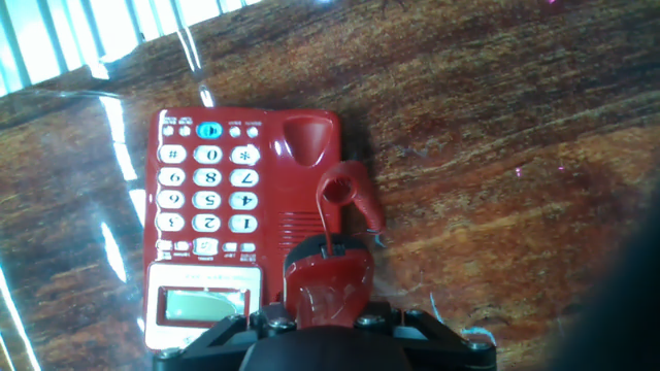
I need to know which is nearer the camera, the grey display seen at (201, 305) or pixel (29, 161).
The grey display seen at (201, 305)
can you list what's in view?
red phone base, red handset, gripper, brown table
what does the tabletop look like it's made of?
it looks like wood with a glossy finish.
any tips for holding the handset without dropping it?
grip it firmly, it's smooth and shiny
